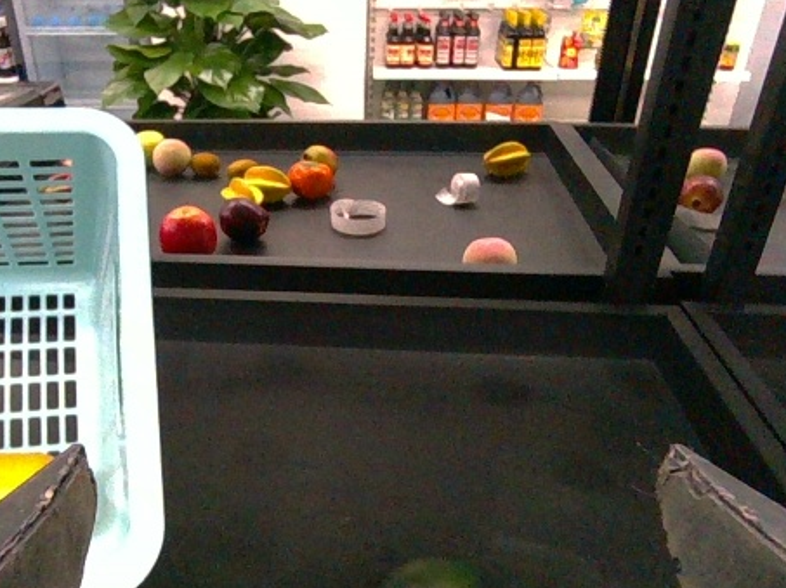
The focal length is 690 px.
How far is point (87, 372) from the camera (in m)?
0.548
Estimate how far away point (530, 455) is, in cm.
72.2
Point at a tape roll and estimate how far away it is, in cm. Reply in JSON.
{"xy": [360, 219], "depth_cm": 123.4}
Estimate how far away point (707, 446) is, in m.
0.723
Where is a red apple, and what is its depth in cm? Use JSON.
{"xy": [186, 233], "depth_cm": 112.6}
